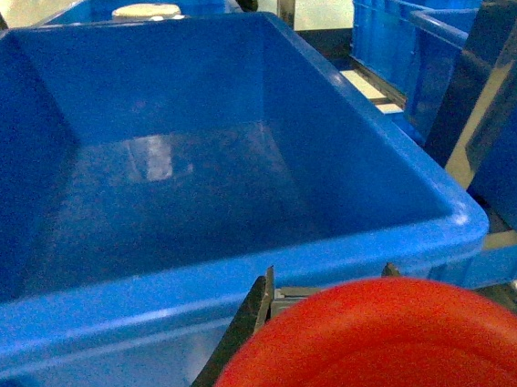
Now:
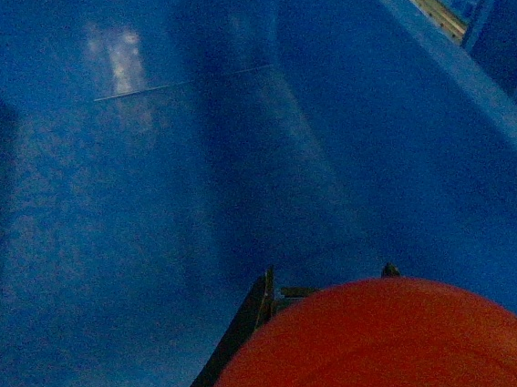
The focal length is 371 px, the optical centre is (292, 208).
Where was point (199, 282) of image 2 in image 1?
[188, 236]
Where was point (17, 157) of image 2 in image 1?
[75, 166]
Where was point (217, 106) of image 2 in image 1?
[217, 142]
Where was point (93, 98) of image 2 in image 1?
[132, 135]
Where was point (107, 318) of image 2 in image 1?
[120, 252]
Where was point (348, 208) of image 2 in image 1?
[301, 199]
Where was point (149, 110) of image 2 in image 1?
[170, 143]
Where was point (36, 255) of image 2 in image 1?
[78, 217]
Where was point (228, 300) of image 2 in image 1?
[207, 246]
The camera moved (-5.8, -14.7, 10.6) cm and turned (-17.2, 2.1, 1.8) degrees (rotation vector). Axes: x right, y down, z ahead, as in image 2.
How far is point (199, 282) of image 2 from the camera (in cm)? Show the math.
Same point in image 1: (188, 236)
Lens distortion: small
With the camera's turn undone = (188, 236) rotated by (17.2, -2.1, -1.8) degrees = (170, 126)
Parallax in y = 126 − 282 = -156 px
Pixels from centre = 126 − 208 = -82 px
Depth = (focal length × move down − pixels from centre × move ahead) ÷ parallax = (371 × (-14.7) − (-82) × 10.6) ÷ (-156) = (-5453.7 − (-869.2)) ÷ (-156) = -4584.5 ÷ (-156) = 29.4 cm
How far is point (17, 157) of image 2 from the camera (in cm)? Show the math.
Same point in image 1: (75, 166)
Lens distortion: small
With the camera's turn undone = (75, 166) rotated by (17.2, -2.1, -1.8) degrees = (34, 51)
Parallax in y = 51 − 157 = -106 px
Pixels from centre = 51 − 208 = -157 px
Depth = (focal length × move down − pixels from centre × move ahead) ÷ parallax = (371 × (-14.7) − (-157) × 10.6) ÷ (-106) = (-5453.7 − (-1664.2)) ÷ (-106) = -3789.5 ÷ (-106) = 35.8 cm
